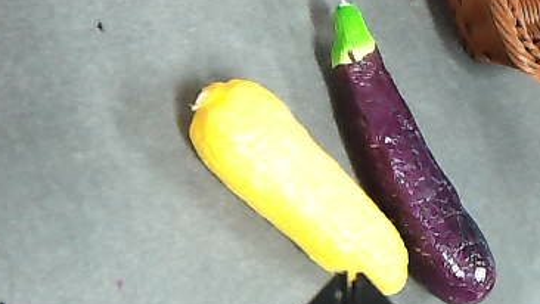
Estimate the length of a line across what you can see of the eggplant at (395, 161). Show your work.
True size ~ 15.3 cm
Opposite edges: (332, 46), (474, 303)
Size in pixels = sqrt((474 - 332)**2 + (303 - 46)**2) = 294 px
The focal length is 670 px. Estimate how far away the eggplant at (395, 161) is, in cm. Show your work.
Distance = focal length * true size / size in pixels = 670 * 15.3 / 294 = 34.9 cm
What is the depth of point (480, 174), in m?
0.413
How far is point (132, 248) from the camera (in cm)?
27.9
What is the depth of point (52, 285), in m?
0.259
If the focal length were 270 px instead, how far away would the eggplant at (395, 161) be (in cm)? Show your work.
Distance = focal length * true size / size in pixels = 270 * 15.3 / 294 = 14.1 cm
